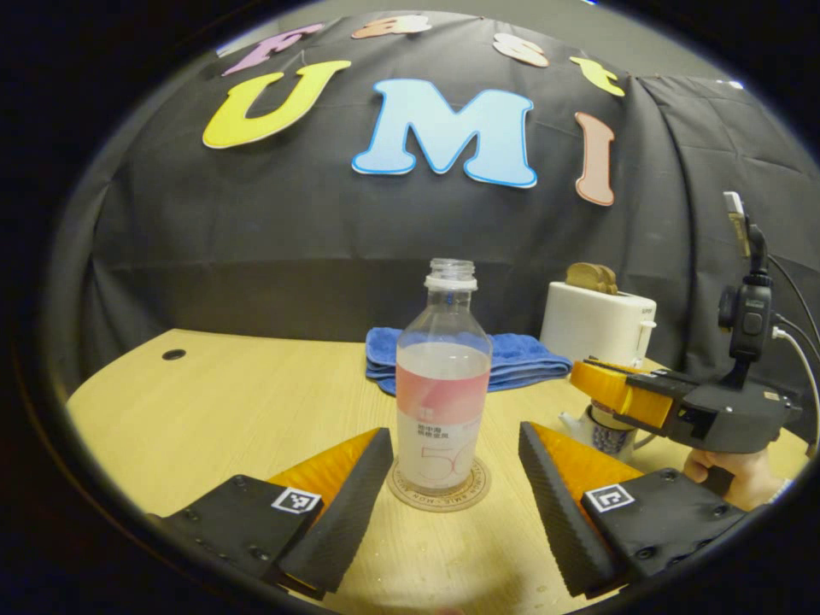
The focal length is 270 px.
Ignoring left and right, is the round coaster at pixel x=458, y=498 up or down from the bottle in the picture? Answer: down
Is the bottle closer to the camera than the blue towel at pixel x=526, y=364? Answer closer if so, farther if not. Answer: closer
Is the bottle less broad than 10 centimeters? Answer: yep
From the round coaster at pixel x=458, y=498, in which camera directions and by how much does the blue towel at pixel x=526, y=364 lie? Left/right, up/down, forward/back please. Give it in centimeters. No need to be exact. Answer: right by 12 centimeters; up by 8 centimeters; forward by 26 centimeters
